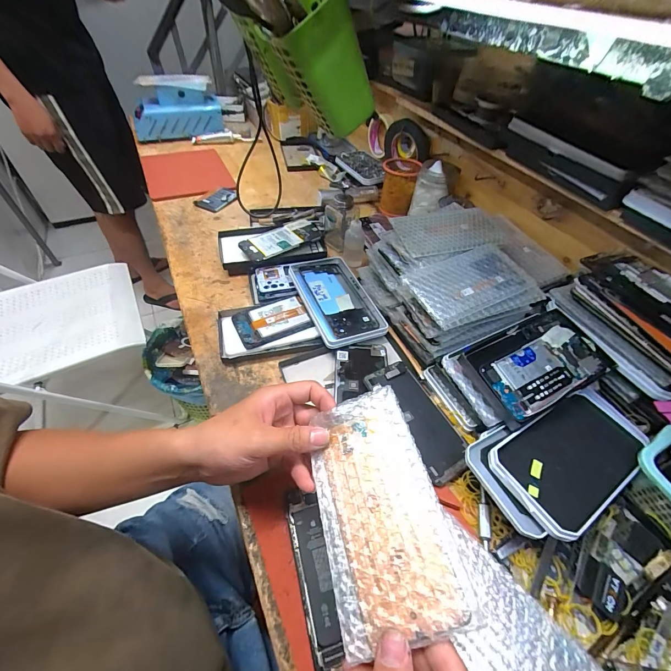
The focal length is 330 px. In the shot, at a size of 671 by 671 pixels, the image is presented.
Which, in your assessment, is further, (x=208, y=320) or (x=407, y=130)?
(x=407, y=130)

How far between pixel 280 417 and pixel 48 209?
6.040 ft

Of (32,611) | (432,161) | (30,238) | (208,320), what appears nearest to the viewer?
(32,611)

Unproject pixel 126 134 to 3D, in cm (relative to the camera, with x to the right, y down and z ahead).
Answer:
(-68.8, -66.3, 107.7)

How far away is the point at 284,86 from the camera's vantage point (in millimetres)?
380

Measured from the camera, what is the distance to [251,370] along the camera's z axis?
0.46 metres

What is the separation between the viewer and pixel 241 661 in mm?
386

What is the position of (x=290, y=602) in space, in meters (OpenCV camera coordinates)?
(-0.041, 0.242, 0.296)

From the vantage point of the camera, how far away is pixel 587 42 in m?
0.19

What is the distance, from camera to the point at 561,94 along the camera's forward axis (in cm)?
44.3

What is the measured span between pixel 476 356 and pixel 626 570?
0.815ft

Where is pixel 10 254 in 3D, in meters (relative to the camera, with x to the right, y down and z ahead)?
(-1.383, -0.345, 1.388)

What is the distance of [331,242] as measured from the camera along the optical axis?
25.36 inches

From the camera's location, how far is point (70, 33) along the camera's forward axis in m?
0.73

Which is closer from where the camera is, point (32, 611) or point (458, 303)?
point (32, 611)

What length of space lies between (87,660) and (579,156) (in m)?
0.64

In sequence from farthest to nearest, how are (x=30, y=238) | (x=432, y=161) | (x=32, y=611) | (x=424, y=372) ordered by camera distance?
(x=30, y=238), (x=432, y=161), (x=424, y=372), (x=32, y=611)

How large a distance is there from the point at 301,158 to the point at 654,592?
1007 mm

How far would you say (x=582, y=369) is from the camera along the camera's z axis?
39.6 cm

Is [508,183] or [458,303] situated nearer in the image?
[458,303]

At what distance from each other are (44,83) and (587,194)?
3.709 feet

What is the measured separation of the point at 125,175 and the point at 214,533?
113.5 centimetres

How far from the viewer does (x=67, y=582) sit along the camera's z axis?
0.789 ft
